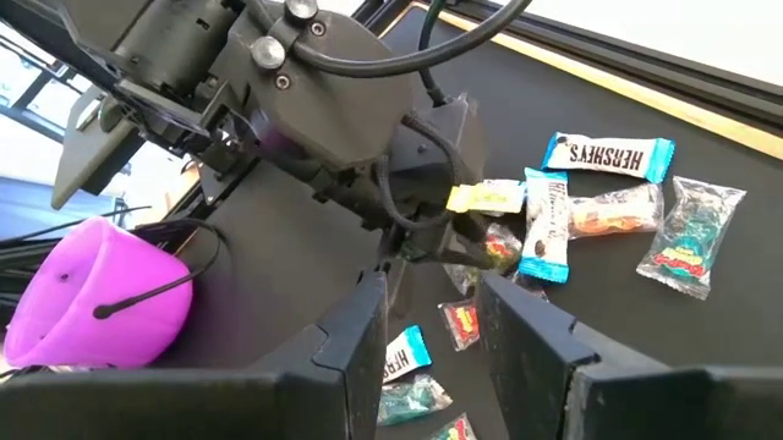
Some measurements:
Prompt: How much reach is still needed along the approach axis to get level with the blue-edged packet at x=638, y=158? (Unit: cm) Return JSON.
Response: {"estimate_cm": 18.6}

Prompt: What's the horizontal offset of the blue-edged packet at x=638, y=158 from the tool tip in this view? (Unit: cm) Return JSON. Positive means left.
Response: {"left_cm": -16.2}

